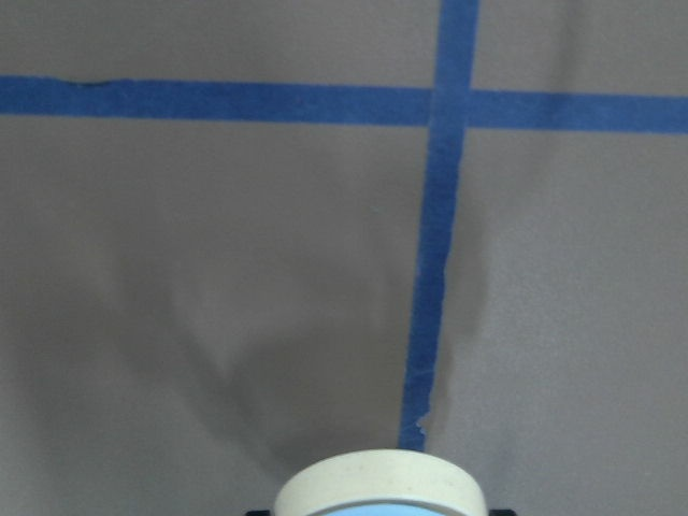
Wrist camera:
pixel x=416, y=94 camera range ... 131 mm
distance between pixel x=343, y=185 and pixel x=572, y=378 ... 101 mm
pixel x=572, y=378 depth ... 166 mm
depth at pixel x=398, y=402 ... 167 mm
